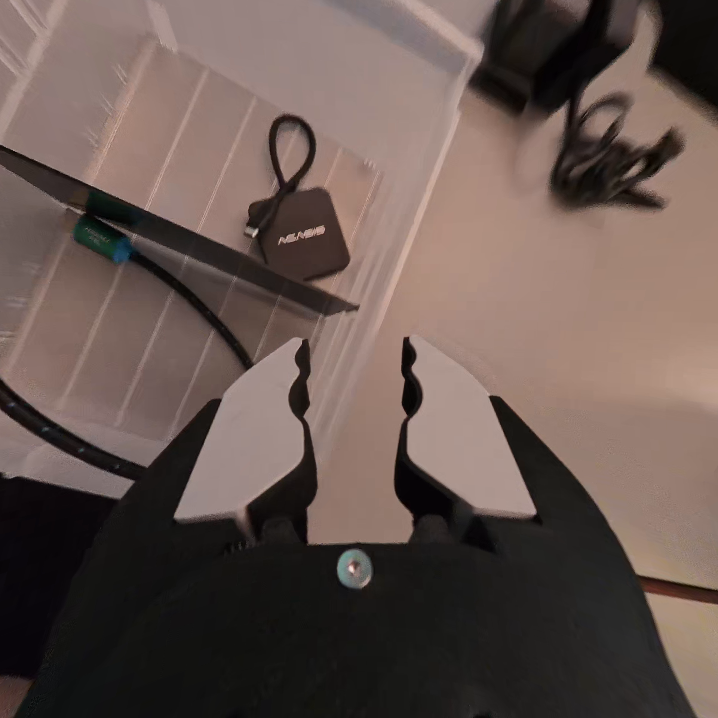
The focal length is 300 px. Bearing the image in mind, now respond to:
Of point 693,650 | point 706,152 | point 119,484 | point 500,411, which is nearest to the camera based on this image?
point 500,411

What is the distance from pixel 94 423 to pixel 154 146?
19.5 centimetres

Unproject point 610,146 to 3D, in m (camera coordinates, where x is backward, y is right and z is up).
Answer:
(-0.279, 0.233, 0.197)

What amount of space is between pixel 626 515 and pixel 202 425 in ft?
1.586

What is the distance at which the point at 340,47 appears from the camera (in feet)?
0.579

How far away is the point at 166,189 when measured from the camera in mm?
211

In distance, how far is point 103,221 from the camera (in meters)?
0.197

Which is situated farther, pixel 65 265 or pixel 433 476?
pixel 65 265

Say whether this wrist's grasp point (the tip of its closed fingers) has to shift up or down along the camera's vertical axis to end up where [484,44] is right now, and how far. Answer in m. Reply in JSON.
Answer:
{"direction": "up", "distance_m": 0.273}

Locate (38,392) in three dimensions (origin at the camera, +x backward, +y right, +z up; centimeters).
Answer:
(-19.9, -21.2, -2.2)

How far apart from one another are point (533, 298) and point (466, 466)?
0.274 m

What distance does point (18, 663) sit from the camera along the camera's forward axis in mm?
187

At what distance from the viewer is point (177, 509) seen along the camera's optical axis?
63 mm

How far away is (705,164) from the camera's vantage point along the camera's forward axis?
36.3cm

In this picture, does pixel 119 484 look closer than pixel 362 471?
Yes

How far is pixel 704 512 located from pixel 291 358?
0.586 metres

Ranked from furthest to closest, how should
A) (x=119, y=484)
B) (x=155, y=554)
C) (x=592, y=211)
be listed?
(x=592, y=211) → (x=119, y=484) → (x=155, y=554)

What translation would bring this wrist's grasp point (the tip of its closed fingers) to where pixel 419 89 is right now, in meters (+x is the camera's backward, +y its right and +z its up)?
(-0.040, 0.038, 0.158)

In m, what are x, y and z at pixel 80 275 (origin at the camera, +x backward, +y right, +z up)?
(-0.202, -0.187, 0.056)

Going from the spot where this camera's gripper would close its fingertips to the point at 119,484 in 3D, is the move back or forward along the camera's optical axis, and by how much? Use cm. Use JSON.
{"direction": "forward", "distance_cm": 2.8}

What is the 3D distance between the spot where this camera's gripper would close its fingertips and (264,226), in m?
0.124

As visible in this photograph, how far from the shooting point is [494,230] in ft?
0.911

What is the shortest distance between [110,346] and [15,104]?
130 mm

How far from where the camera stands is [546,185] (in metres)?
0.290

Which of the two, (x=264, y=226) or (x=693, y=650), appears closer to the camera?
(x=264, y=226)

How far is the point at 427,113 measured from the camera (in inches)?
7.69

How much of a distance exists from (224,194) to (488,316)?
24.0 centimetres
